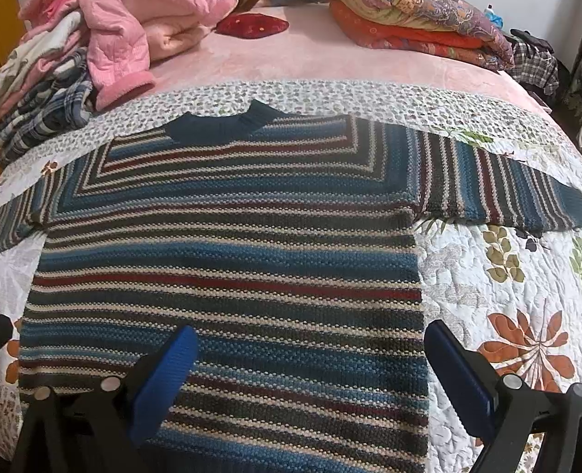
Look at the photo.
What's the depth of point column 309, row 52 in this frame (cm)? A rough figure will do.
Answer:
61
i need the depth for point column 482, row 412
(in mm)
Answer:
59
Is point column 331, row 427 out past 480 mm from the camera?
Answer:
no
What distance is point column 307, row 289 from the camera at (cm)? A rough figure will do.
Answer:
27
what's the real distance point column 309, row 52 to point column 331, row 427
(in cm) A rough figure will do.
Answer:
76
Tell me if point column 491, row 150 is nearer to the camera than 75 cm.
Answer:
yes
